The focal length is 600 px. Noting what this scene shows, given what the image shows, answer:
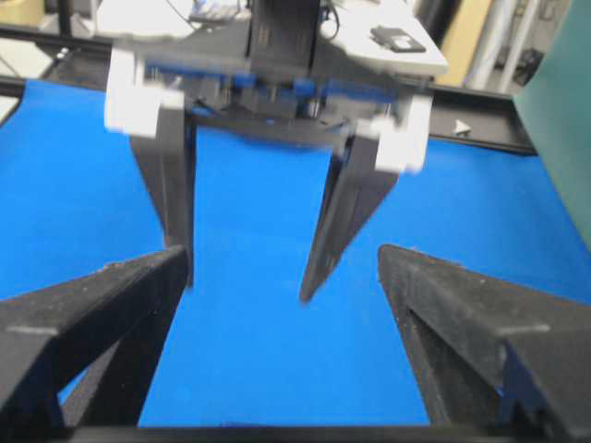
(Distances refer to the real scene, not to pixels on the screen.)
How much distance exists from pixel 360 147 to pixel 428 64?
2.985 feet

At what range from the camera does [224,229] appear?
57.9 centimetres

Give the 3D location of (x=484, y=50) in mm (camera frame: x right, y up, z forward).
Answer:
(708, 657, 2198)

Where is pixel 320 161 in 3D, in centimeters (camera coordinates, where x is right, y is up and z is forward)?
(3.5, 7.9, 69.9)

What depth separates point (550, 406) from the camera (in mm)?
77

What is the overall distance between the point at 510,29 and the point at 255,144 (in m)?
1.90

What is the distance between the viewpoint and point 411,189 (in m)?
0.68

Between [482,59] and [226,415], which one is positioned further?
[482,59]

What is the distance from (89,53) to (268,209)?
1.309 feet

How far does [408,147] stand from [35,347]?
0.570 ft

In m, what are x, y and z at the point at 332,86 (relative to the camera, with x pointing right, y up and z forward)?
(0.016, 0.055, 0.230)

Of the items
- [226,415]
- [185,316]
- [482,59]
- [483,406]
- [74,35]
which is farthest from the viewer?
[482,59]

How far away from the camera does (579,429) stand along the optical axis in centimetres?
7.8

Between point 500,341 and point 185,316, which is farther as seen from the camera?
point 185,316

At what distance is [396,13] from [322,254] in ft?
3.70

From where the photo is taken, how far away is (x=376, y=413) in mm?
448

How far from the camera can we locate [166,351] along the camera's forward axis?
0.45m

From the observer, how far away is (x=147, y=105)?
22.3cm

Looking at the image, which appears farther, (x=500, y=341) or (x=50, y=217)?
(x=50, y=217)

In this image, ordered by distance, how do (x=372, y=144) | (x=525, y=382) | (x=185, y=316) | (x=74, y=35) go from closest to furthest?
(x=525, y=382)
(x=372, y=144)
(x=185, y=316)
(x=74, y=35)

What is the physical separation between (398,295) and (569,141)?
0.66m

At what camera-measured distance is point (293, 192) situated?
644mm

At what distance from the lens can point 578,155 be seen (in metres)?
0.69
